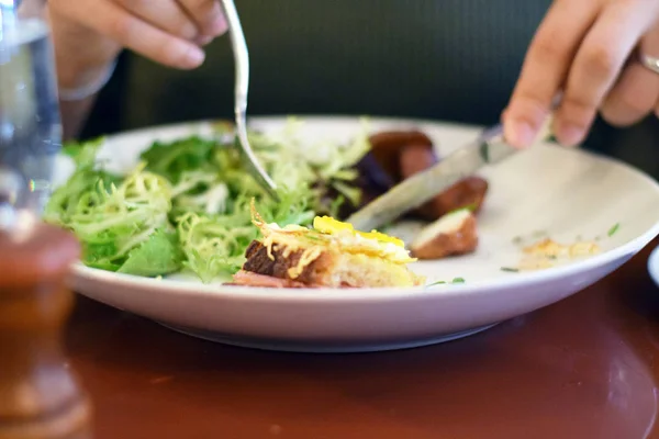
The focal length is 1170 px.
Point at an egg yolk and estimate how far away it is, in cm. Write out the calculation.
Location: (343, 226)
Edge pixels: (313, 221), (404, 244)
Size in pixels = sqrt((404 - 313)**2 + (244 - 221)**2) = 94 px
Actual size ~ 3.6 cm
Depth = focal length * actual size / size in pixels = 1170 * 3.6 / 94 = 44.8 cm
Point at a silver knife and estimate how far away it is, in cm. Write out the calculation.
Location: (436, 179)
Edge pixels: (353, 225), (548, 122)
Size in pixels = sqrt((548 - 353)**2 + (225 - 122)**2) = 221 px
Actual size ~ 10.9 cm
Depth = focal length * actual size / size in pixels = 1170 * 10.9 / 221 = 57.7 cm
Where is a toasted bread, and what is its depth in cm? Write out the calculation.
Location: (327, 256)
Edge pixels: (246, 251), (422, 278)
Size in pixels = sqrt((422 - 246)**2 + (278 - 251)**2) = 178 px
Actual size ~ 6.7 cm
Depth = focal length * actual size / size in pixels = 1170 * 6.7 / 178 = 44.0 cm
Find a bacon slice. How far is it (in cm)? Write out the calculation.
Location: (264, 281)
Edge pixels: (233, 278), (316, 285)
Size in pixels = sqrt((316 - 233)**2 + (285 - 278)**2) = 83 px
Actual size ~ 3.2 cm
Depth = focal length * actual size / size in pixels = 1170 * 3.2 / 83 = 45.1 cm
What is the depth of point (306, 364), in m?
0.443
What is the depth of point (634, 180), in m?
0.580
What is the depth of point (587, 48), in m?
0.539
